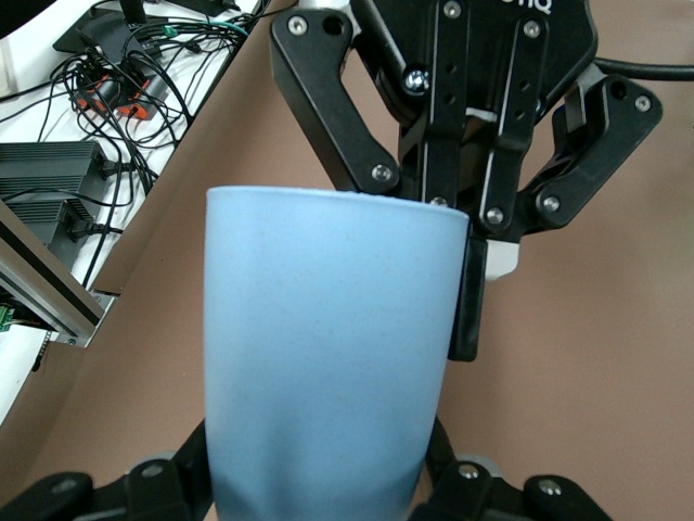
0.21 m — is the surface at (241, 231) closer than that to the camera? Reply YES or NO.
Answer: YES
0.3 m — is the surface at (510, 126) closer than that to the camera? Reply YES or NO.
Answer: YES
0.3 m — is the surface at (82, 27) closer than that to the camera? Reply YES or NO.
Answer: NO
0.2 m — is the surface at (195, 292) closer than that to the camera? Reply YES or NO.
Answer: NO
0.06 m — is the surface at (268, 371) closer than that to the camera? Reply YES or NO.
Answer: NO
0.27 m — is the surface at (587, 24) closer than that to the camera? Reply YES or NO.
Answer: YES
